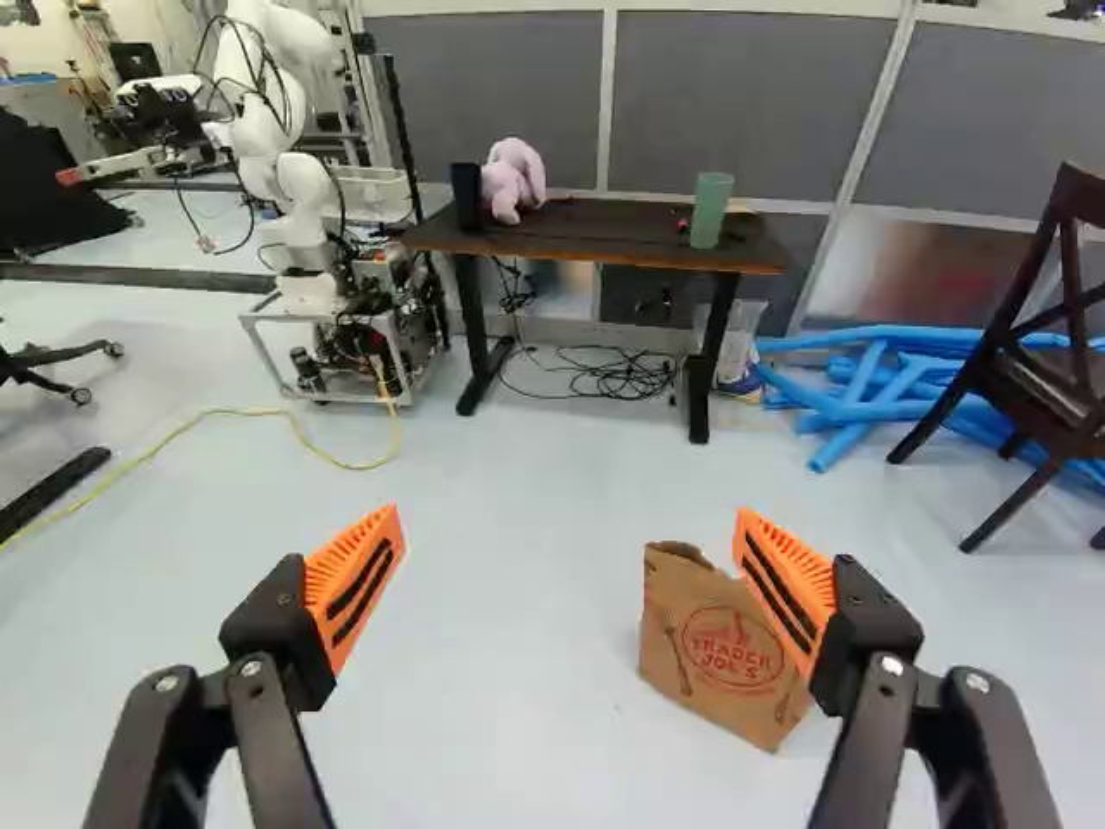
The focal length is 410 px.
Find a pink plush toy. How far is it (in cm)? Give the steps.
Pixel: (515, 182)
Edges: (514, 137), (514, 223)
Size in the image = 223 - 137 = 86 px
Actual size ~ 27.2 cm
Depth = focal length * actual size / size in the image = 410 * 27.2 / 86 = 129.7 cm
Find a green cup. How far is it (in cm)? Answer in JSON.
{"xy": [712, 211], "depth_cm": 103.8}
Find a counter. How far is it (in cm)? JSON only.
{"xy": [606, 228], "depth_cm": 126.2}
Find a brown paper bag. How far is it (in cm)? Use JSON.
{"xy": [694, 643], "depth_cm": 78.6}
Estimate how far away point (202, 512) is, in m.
1.224
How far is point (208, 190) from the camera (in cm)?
425.6
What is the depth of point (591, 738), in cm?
82.2
